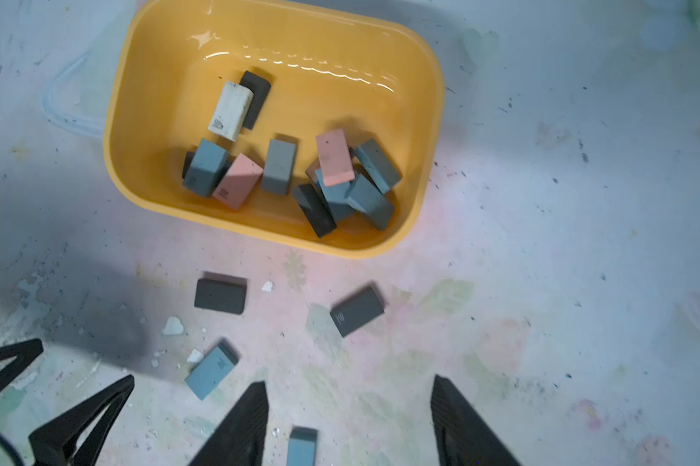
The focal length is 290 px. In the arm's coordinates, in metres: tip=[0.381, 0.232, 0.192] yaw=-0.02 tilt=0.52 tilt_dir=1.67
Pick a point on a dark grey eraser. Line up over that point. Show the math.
Dark grey eraser: pixel (363, 306)
Going straight down, the gripper lands at: (356, 294)
Gap right in the image ~ 0.007 m
Gap up in the image ~ -0.010 m
Image right, in the arm's axes = (cos(yaw), sin(yaw)) = (cos(-0.02), sin(-0.02)) = (1.000, -0.020)
Image up, in the arm's axes = (-sin(yaw), cos(yaw)) = (0.020, 1.000)
Move = gap right * image right + gap up * image up = 0.007 * (1.000, -0.020) + (-0.010) * (0.020, 1.000) = (0.007, -0.010) m
New position = tip + move = (0.381, 0.232) + (0.007, -0.010) = (0.388, 0.222) m
Length of the move = sqrt(0.007**2 + (-0.010)**2) = 0.012 m
Lined up before moving (within 0.02 m)? 0.012 < 0.02, so yes
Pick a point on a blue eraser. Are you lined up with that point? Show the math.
Blue eraser: pixel (334, 192)
Going straight down, the gripper lands at: (356, 294)
Gap right in the image ~ -0.018 m
Gap up in the image ~ 0.085 m
Image right, in the arm's axes = (cos(yaw), sin(yaw)) = (cos(-0.02), sin(-0.02)) = (1.000, -0.020)
Image up, in the arm's axes = (-sin(yaw), cos(yaw)) = (0.020, 1.000)
Move = gap right * image right + gap up * image up = -0.018 * (1.000, -0.020) + 0.085 * (0.020, 1.000) = (-0.016, 0.085) m
New position = tip + move = (0.381, 0.232) + (-0.016, 0.085) = (0.365, 0.317) m
Length of the move = sqrt((-0.016)**2 + 0.085**2) = 0.086 m
Lined up (within 0.02 m)? 0.086 >= 0.02, so no
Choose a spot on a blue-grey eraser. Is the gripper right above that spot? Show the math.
Blue-grey eraser: pixel (378, 165)
Going straight down, the gripper lands at: (356, 294)
Gap right in the image ~ 0.019 m
Gap up in the image ~ 0.107 m
Image right, in the arm's axes = (cos(yaw), sin(yaw)) = (cos(-0.02), sin(-0.02)) = (1.000, -0.020)
Image up, in the arm's axes = (-sin(yaw), cos(yaw)) = (0.020, 1.000)
Move = gap right * image right + gap up * image up = 0.019 * (1.000, -0.020) + 0.107 * (0.020, 1.000) = (0.021, 0.107) m
New position = tip + move = (0.381, 0.232) + (0.021, 0.107) = (0.402, 0.339) m
Length of the move = sqrt(0.021**2 + 0.107**2) = 0.109 m
Lined up (within 0.02 m)? 0.109 >= 0.02, so no
